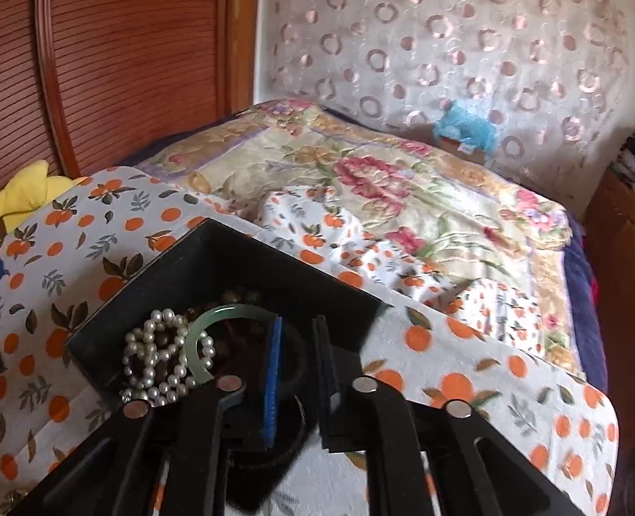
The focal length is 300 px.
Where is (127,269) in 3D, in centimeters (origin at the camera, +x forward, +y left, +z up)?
(22.4, 16.2, -1.1)

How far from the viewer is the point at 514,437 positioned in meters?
0.157

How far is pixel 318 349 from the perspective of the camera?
0.319ft

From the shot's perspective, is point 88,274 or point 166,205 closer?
point 88,274

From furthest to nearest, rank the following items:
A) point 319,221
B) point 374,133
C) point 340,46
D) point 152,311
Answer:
point 340,46
point 374,133
point 319,221
point 152,311

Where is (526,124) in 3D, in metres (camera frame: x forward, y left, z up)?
(1.351, -1.251, 0.769)

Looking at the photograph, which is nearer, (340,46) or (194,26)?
(194,26)

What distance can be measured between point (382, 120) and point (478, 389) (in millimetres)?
1914

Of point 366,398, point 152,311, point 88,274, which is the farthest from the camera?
point 88,274

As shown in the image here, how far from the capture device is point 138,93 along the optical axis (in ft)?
2.441

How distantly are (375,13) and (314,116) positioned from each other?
931 millimetres

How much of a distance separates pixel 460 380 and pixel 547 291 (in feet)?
2.367

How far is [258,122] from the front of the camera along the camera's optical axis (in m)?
1.071

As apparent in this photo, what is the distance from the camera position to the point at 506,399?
17.9cm

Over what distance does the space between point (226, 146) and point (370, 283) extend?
814mm

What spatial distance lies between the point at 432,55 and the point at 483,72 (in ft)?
1.042

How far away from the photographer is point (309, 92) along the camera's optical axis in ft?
6.148

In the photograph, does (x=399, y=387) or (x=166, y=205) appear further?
(x=166, y=205)

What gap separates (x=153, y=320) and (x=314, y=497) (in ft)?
0.466

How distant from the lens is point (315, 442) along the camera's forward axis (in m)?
0.156

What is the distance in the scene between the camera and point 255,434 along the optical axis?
0.212 feet

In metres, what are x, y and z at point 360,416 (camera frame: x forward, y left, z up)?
(0.073, -0.012, -0.042)

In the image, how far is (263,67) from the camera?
6.131 feet
